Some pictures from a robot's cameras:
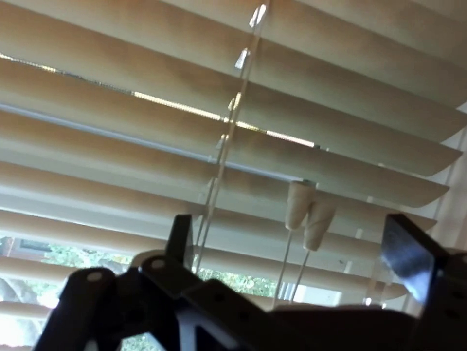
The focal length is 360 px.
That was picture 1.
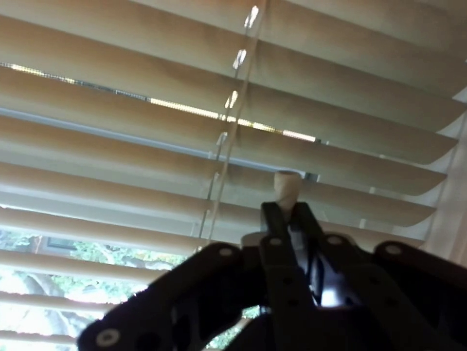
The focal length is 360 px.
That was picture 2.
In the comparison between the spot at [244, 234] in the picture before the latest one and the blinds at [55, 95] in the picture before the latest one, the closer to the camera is the blinds at [55, 95] in the picture before the latest one.
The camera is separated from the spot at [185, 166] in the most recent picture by 17.3 cm.
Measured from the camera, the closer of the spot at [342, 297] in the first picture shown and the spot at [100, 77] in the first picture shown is the spot at [100, 77] in the first picture shown.
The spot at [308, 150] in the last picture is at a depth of 18.2 cm.
